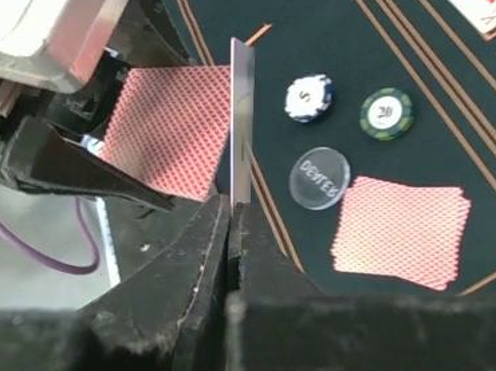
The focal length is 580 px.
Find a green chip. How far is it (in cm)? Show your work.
Location: (385, 110)
Endpoints: (361, 113), (413, 113)
Apparent size = 413 - 361 = 52 px
Physical size ≈ 4.0 cm
Depth = focal length · physical size / apparent size = 580 · 4.0 / 52 = 44.6 cm
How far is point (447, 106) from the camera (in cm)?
41.4
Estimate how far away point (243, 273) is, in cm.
9.2
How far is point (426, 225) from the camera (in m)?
0.39
